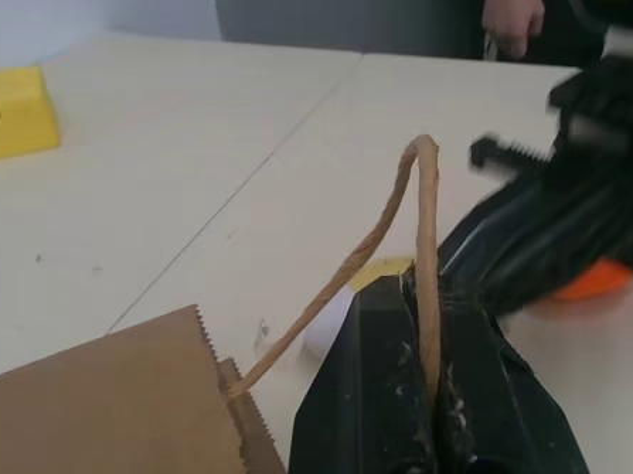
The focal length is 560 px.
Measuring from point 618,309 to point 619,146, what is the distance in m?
0.20

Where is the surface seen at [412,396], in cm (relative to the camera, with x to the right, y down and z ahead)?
(1.1, 1.8, 6.1)

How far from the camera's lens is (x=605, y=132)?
0.15 meters

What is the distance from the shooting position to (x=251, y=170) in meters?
0.48

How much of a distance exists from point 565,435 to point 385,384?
0.02 m

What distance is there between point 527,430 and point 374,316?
24 mm

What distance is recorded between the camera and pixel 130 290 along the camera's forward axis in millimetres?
360

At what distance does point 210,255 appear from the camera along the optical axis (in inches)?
15.20

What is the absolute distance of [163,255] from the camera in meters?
0.39

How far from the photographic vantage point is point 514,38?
0.83 m

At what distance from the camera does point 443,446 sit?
0.06m

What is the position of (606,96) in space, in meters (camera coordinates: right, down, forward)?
(0.081, -0.039, 0.151)

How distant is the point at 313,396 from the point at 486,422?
0.065 ft

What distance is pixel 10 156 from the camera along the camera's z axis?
518 millimetres

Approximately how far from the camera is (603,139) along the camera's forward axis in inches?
5.92

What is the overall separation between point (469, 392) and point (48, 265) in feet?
1.25

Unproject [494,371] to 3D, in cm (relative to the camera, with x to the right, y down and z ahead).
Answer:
(2.1, 1.6, 6.4)
